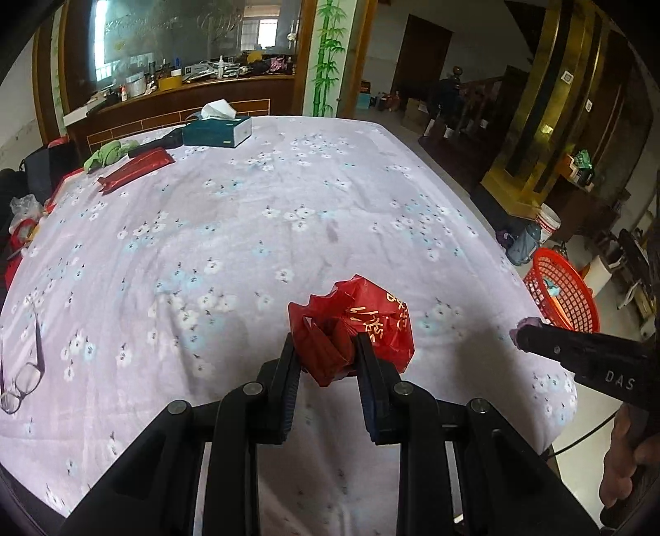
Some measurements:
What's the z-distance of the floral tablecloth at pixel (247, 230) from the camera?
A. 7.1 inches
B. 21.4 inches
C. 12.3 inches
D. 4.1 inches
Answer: C
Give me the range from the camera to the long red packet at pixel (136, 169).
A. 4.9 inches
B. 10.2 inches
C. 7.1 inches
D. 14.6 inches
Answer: D
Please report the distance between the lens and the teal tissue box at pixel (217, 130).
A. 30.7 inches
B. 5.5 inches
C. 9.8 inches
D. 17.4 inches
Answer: D
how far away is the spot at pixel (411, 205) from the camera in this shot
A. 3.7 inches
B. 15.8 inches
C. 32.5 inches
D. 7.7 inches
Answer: B
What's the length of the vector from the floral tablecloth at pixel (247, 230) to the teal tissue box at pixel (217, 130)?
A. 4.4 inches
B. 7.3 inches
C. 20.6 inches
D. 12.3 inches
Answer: D
